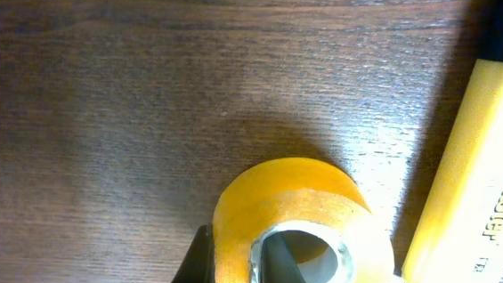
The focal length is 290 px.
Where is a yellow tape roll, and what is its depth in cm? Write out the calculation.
Location: (293, 194)
Endpoints: (213, 226), (378, 226)
Span in pixels = 378 − 213 = 165 px
Physical span ≈ 4.6 cm
Distance from the camera = focal length × physical span ÷ span in pixels = 290 × 4.6 ÷ 165 = 8.1 cm
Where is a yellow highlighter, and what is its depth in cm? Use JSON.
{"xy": [473, 222], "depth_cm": 8.0}
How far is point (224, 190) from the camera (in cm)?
9.5
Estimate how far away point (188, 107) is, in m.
0.084
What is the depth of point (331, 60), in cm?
7.8
